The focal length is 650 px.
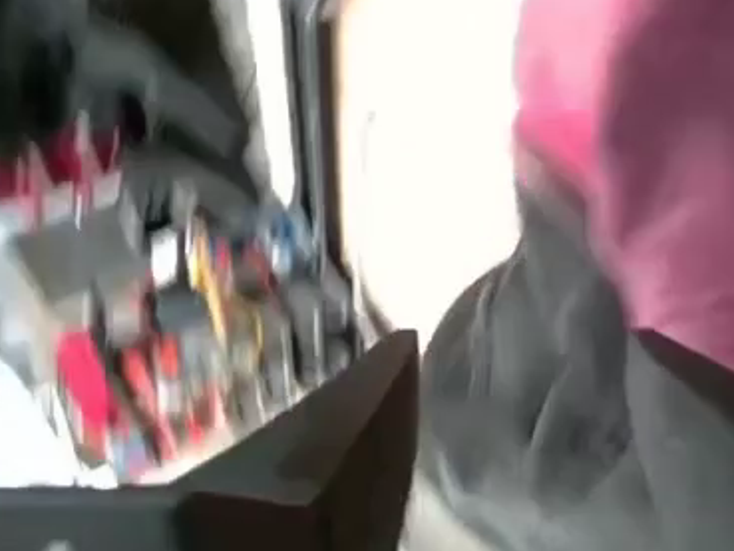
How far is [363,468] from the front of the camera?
0.07m

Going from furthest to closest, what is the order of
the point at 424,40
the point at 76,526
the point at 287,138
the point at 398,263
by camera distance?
the point at 287,138 > the point at 398,263 > the point at 424,40 > the point at 76,526

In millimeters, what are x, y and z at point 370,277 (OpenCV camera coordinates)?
(6, 1, 665)

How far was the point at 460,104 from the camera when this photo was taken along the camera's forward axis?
0.41 metres

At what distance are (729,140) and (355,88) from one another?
1.483 feet

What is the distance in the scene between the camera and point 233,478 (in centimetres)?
6.3

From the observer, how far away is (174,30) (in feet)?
0.92

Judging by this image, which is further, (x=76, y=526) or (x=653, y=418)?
(x=653, y=418)

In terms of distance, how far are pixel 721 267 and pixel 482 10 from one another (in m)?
0.27

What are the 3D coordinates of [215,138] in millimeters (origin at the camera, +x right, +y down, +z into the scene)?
(-64, -60, 289)

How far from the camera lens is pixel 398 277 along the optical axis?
0.60 metres

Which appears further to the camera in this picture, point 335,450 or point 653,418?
point 653,418

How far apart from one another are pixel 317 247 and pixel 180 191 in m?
0.44

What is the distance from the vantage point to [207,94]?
0.28 meters

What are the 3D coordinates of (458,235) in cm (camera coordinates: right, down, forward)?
(6.8, -2.9, 46.6)

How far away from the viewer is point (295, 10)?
54.2 cm

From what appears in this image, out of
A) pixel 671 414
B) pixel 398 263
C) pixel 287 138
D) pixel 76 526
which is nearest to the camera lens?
pixel 76 526

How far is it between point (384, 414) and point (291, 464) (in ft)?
0.05

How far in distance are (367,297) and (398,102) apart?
267 mm

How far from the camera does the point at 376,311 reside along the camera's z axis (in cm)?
68.1

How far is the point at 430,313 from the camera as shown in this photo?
55.8cm

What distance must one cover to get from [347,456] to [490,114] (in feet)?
1.12
